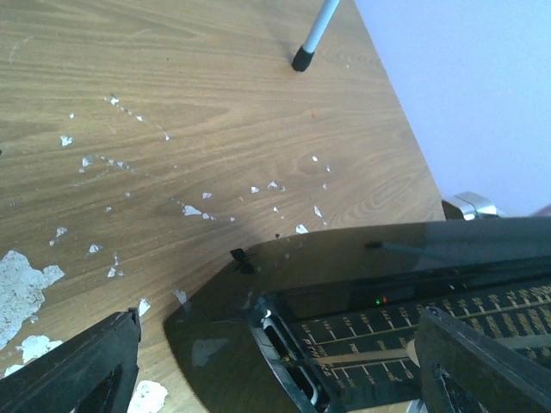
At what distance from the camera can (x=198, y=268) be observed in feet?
0.728

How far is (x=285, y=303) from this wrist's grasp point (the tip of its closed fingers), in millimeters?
58

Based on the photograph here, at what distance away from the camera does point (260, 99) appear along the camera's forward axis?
0.326 metres

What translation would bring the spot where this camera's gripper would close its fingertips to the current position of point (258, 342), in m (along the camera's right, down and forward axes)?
(-0.008, 0.024, 0.052)

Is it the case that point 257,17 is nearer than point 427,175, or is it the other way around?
point 257,17

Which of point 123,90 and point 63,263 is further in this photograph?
point 123,90

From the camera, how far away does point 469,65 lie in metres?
0.573

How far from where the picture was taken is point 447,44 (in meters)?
0.584

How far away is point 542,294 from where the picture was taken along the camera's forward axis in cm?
12.8

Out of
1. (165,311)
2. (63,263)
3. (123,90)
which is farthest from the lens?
(123,90)

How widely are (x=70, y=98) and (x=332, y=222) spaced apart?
0.246 meters

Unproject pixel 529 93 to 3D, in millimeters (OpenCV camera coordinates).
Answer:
(408, -187, 534)

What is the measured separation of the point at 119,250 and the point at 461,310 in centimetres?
17.3

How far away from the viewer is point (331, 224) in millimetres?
342

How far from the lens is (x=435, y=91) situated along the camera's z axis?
61.5 centimetres

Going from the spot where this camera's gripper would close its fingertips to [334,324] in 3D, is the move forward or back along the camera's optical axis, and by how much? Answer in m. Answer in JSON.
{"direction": "forward", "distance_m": 0.052}

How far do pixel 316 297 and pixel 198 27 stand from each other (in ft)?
0.859

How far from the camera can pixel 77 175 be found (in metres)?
0.186

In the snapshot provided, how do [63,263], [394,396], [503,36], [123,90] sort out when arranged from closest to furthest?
[394,396], [63,263], [123,90], [503,36]

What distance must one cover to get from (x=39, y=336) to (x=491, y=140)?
2.203ft

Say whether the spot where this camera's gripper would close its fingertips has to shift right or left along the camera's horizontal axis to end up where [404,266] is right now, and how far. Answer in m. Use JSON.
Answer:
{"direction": "right", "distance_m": 0.054}

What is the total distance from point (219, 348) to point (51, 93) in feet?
0.556

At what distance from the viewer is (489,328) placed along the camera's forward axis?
13.3 cm

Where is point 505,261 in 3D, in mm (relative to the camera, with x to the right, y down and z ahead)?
(89, 20, 129)

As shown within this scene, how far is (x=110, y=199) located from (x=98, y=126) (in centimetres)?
4.7

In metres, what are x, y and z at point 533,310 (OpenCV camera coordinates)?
(0.100, 0.039, 0.129)

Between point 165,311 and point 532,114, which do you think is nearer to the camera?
point 165,311
